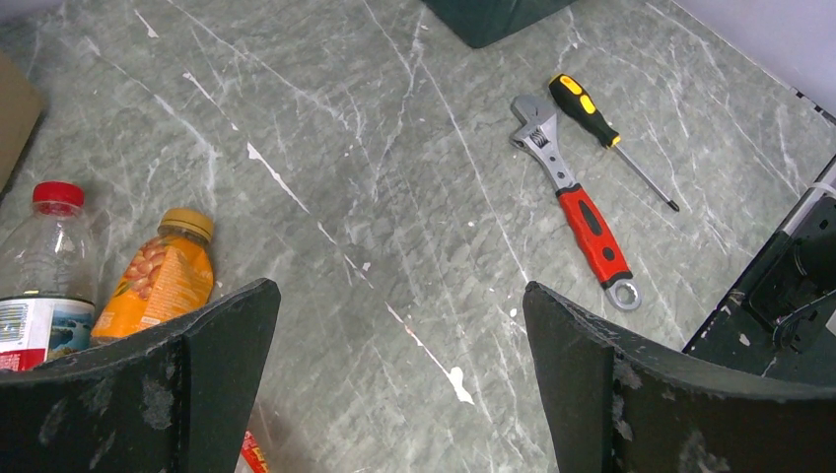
> With the picture turned half a revolution, where would the gripper lie relative to the small orange bottle at 167,281, left or right?
A: right
B: left
B
> If the robot pushed the small orange bottle at 167,281 sideways toward the red-handled wrench at 535,137, would it push to the right or left, as seen by the camera?
A: left
B: right
B
> To push the red-handled wrench at 535,137 toward the gripper, which side of it should your hand go on, left or right, as seen from the camera?
A: left
B: right
B
